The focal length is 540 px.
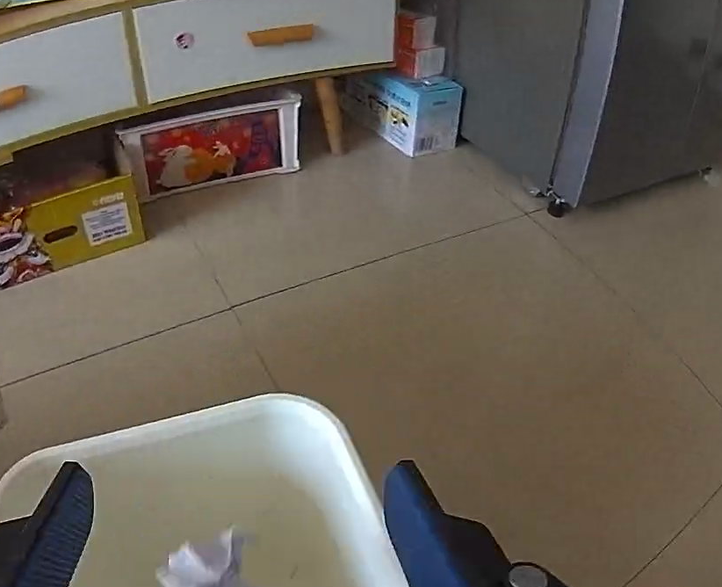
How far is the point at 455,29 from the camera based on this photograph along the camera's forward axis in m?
1.037

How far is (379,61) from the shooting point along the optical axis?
0.977 m

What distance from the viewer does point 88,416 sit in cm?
59.9

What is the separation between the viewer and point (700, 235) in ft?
3.438

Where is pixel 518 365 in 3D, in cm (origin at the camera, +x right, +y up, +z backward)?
(22.3, -9.6, -73.2)

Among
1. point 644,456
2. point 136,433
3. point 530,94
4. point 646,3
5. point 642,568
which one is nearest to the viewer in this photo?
point 136,433

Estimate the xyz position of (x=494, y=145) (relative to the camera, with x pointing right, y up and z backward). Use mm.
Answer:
(291, 309, -1095)

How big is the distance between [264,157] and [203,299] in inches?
14.53

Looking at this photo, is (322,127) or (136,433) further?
(322,127)

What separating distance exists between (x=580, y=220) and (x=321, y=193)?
1.696ft

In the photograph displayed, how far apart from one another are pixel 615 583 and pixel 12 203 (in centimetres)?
101.6

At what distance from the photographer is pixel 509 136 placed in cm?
104.8

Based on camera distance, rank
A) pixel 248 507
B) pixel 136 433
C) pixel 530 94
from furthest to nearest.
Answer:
pixel 530 94
pixel 248 507
pixel 136 433

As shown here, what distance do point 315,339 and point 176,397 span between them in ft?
0.667

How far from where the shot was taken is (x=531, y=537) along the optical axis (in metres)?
0.547

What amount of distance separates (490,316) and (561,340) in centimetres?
11.6

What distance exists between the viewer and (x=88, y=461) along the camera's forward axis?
0.287 meters

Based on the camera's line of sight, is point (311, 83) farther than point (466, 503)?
Yes

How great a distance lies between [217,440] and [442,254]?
0.638 meters

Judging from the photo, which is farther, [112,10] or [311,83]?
[311,83]

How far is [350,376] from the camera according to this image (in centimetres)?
69.1

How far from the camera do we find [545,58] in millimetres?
882

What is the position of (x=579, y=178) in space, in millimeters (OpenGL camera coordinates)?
(410, 212, -932)
